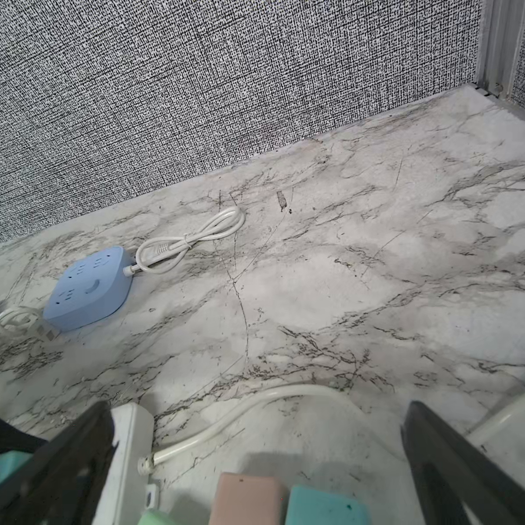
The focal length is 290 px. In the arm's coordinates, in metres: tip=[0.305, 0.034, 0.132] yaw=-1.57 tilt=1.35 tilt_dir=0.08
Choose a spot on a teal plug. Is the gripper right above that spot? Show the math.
Teal plug: at (326, 505)
Spot straight below the gripper: (327, 503)
Error right in the image ≈ -0.001 m
Error up in the image ≈ -0.001 m
Image right, in the arm's axes = (cos(yaw), sin(yaw)) = (cos(-1.57), sin(-1.57)) = (0.001, -1.000)
Image up, in the arm's axes = (-sin(yaw), cos(yaw)) = (1.000, 0.001)
Move = error right * image right + error up * image up = -0.001 * (0.001, -1.000) + (-0.001) * (1.000, 0.001) = (-0.001, 0.001) m
Goal = tip + move = (0.305, 0.034) + (-0.001, 0.001) = (0.304, 0.035) m
Distance to move = sqrt((-0.001)^2 + 0.001^2) = 0.001 m
Lined up (within 0.02 m)? 0.001 < 0.02, so yes
